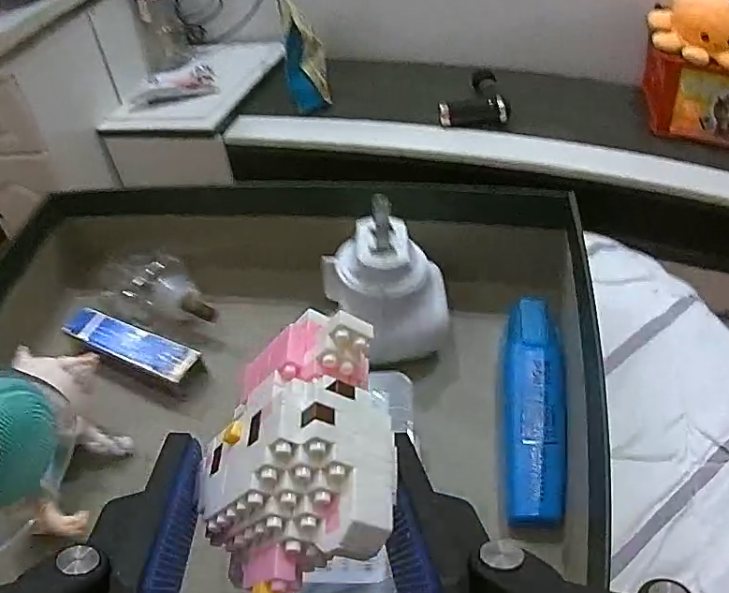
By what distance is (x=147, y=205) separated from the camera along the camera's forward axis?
0.283 metres

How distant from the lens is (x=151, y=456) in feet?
0.746

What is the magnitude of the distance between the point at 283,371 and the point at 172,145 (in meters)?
1.067

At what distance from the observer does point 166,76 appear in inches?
45.82

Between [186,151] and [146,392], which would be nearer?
[146,392]

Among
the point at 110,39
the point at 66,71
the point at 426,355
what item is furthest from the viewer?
the point at 110,39

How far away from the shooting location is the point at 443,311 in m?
0.238

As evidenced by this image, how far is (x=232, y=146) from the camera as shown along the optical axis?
3.415ft

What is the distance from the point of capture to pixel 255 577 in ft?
0.281

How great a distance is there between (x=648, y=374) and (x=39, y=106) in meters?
1.084

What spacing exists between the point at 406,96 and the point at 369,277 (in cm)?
93.3

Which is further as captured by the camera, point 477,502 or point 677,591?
point 477,502

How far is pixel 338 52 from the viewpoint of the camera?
1.227 meters

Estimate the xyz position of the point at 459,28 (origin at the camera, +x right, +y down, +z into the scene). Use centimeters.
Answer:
(21.4, -55.7, 111.2)

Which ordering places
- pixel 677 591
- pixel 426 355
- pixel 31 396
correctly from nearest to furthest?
pixel 677 591, pixel 31 396, pixel 426 355

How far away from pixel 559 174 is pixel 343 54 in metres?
0.607

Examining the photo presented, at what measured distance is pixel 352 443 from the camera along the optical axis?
3.56 inches

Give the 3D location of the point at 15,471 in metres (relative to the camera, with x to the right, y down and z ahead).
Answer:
(-0.089, 0.046, 0.124)

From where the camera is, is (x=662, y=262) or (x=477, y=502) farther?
(x=662, y=262)

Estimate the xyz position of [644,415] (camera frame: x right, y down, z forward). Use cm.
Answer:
(12.0, 4.9, 22.2)

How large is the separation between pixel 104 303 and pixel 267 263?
0.303 feet

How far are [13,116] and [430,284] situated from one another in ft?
3.340

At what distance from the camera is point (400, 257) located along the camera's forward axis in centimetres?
22.1
